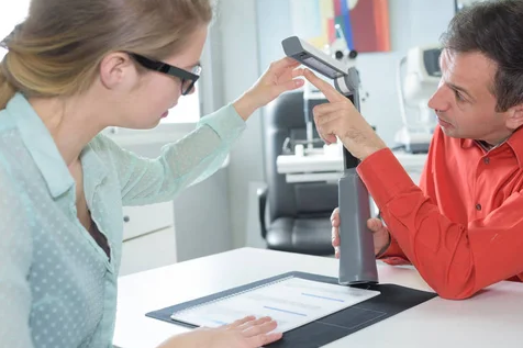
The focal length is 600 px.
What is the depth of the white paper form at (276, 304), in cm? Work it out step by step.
Edges: (171, 318), (379, 292)
Real size ≈ 36.3 cm
Size in pixels = sqrt((379 - 171)^2 + (318 - 292)^2) = 210 px
Distance from the camera = focal length * real size / size in pixels = 600 * 36.3 / 210 = 103.7 cm
